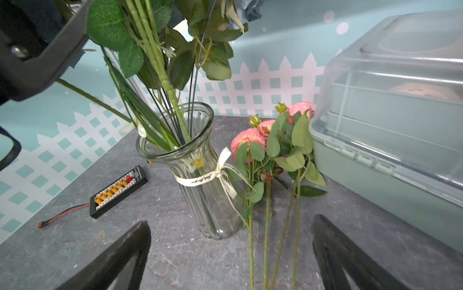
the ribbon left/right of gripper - left
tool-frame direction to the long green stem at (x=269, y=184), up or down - down
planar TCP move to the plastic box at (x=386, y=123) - 7.6 inches right, 0.7 inches up
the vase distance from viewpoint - 7.6 inches
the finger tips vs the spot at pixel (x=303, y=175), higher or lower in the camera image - lower
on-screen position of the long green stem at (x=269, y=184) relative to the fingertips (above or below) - above
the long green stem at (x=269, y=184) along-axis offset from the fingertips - 7.7 inches
